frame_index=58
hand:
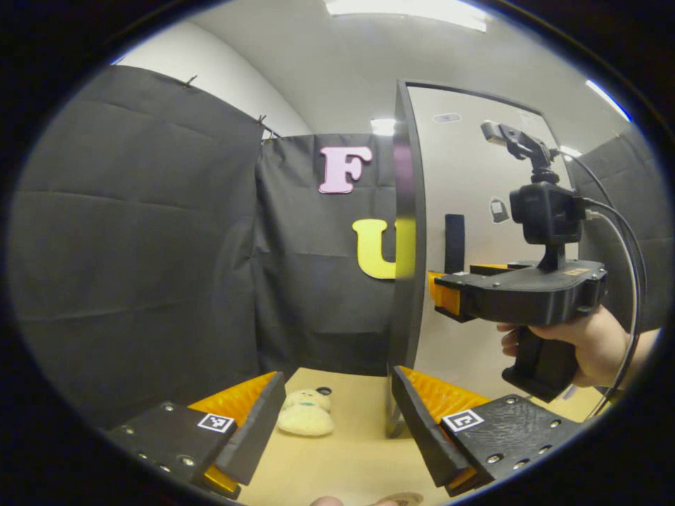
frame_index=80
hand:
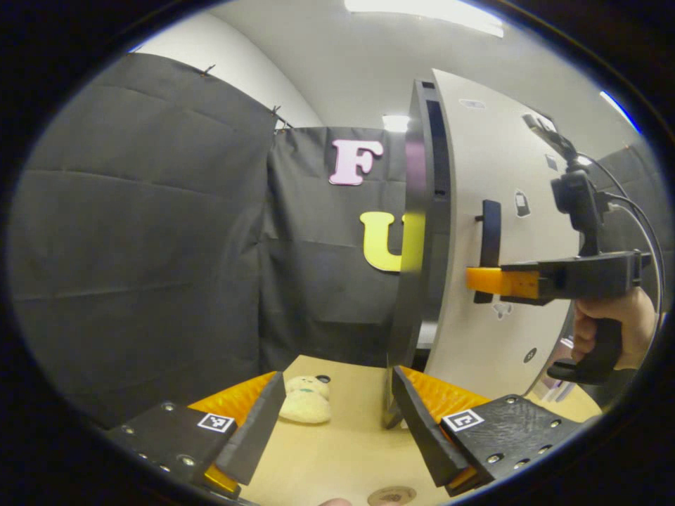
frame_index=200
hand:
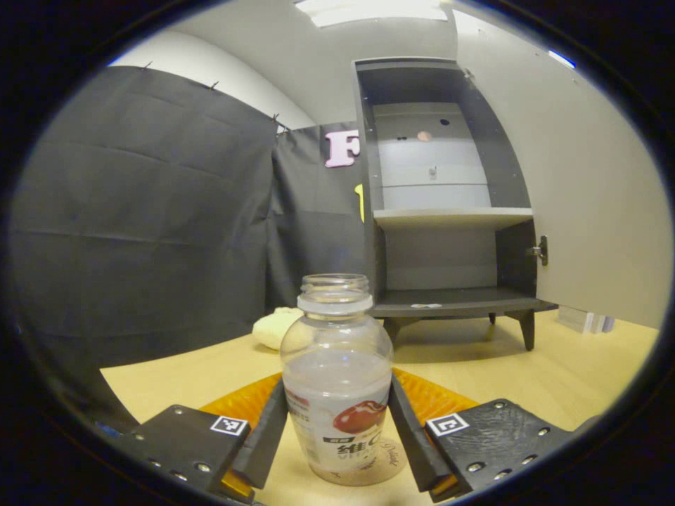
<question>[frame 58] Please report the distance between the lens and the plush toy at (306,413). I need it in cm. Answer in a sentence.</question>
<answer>The camera sees the plush toy at (306,413) at a depth of 46.9 centimeters.</answer>
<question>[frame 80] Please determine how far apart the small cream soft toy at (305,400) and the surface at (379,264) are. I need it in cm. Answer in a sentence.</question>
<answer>The distance of the small cream soft toy at (305,400) from the surface at (379,264) is about 74.2 centimeters.</answer>
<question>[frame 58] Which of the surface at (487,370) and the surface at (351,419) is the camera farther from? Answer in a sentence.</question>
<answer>Of the surface at (487,370) and the surface at (351,419), the more remote from the camera is the surface at (351,419).</answer>
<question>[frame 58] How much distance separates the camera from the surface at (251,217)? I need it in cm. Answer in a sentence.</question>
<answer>The range from the camera to the surface at (251,217) is 102.3 centimeters.</answer>
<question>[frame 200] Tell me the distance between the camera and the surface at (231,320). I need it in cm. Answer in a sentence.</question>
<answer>The estimated depth of the surface at (231,320) from the camera is 93.2 centimeters.</answer>
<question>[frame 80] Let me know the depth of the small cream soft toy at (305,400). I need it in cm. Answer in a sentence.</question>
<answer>Relative to the camera, the small cream soft toy at (305,400) sits at a depth of 49.5 centimeters.</answer>
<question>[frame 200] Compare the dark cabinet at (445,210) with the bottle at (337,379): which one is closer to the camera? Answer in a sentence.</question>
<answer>Depth-wise, of the dark cabinet at (445,210) and the bottle at (337,379), the nearer is the bottle.</answer>
